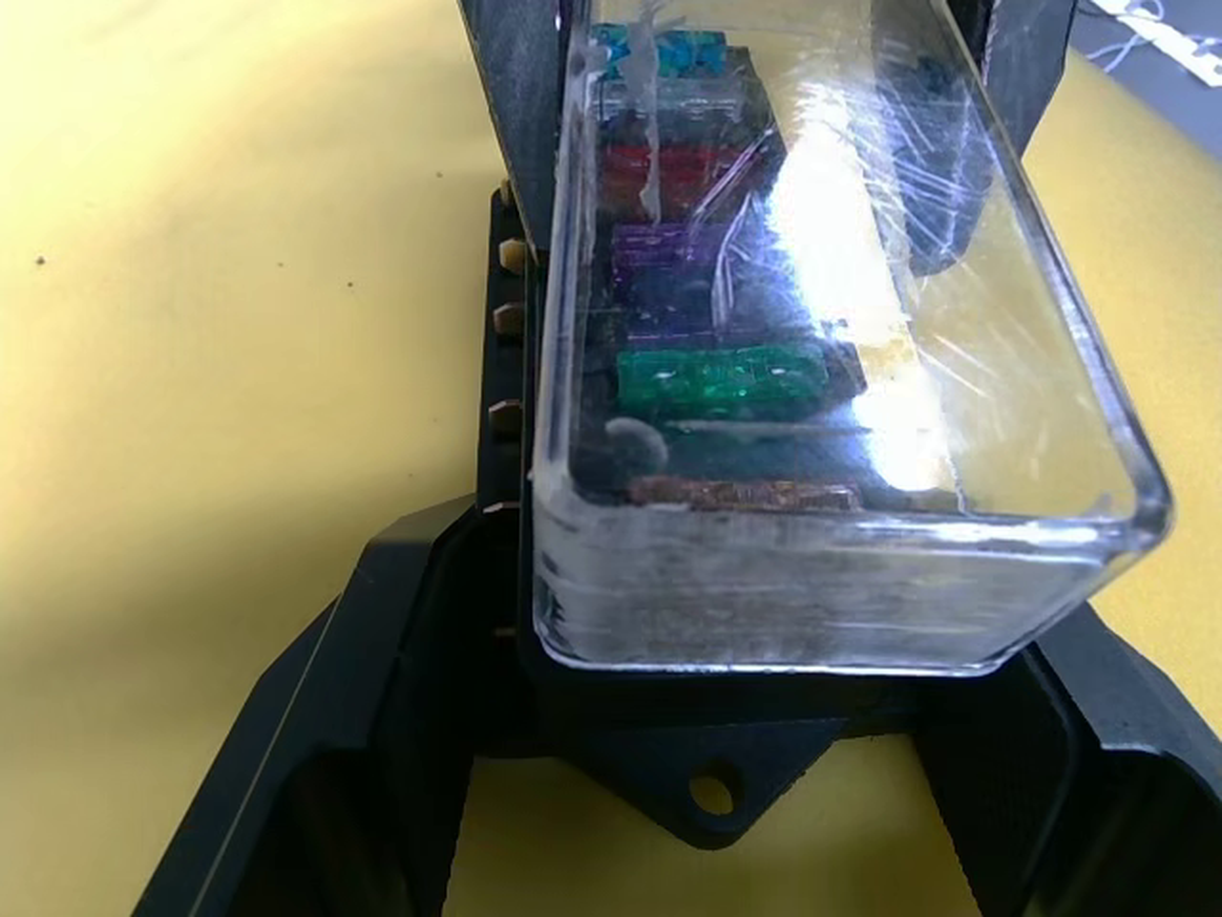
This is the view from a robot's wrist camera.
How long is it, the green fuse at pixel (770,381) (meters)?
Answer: Approx. 0.017 m.
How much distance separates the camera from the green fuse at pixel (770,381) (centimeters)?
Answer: Approx. 6.1 cm.
